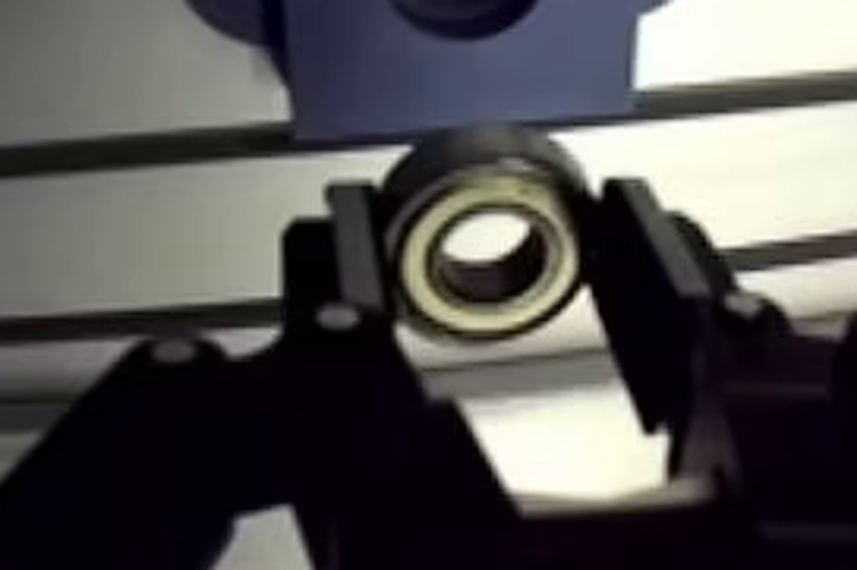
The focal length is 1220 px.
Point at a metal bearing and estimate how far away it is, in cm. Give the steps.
Location: (493, 168)
Opposite edges: (483, 130), (483, 338)
Span in pixels = 338 - 130 = 208 px
Physical span ≈ 3.1 cm
Depth = focal length × physical span / span in pixels = 1220 × 3.1 / 208 = 18.2 cm
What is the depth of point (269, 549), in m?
0.336
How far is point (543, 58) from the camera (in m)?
0.249
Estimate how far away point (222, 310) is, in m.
0.312
